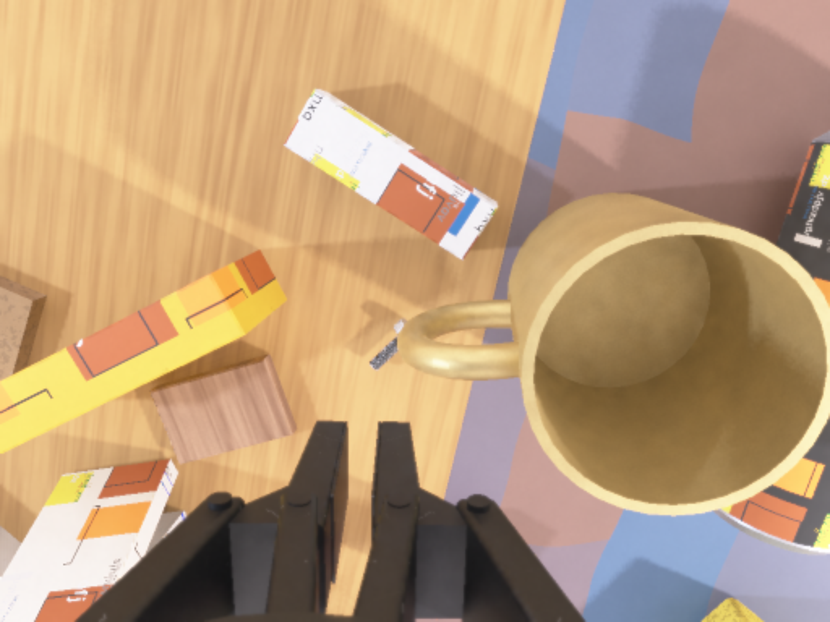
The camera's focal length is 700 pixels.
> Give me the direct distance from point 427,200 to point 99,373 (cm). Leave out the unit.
12.5
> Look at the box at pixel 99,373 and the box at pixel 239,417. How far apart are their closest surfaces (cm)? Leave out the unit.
0.8
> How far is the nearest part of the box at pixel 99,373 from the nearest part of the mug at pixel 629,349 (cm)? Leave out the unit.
5.0
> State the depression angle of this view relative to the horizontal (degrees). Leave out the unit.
75
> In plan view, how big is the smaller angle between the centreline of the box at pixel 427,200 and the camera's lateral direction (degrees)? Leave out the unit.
32
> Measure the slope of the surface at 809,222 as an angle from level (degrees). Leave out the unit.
71
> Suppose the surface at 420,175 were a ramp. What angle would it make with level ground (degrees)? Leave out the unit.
0
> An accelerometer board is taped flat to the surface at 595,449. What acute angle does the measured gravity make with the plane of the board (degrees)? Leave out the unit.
0
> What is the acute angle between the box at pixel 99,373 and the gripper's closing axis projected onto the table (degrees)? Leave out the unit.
28
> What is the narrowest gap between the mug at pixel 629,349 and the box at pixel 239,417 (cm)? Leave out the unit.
7.0
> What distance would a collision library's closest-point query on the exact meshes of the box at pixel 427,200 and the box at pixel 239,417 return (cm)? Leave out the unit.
7.7
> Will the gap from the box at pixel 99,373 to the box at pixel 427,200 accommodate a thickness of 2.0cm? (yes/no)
Yes.
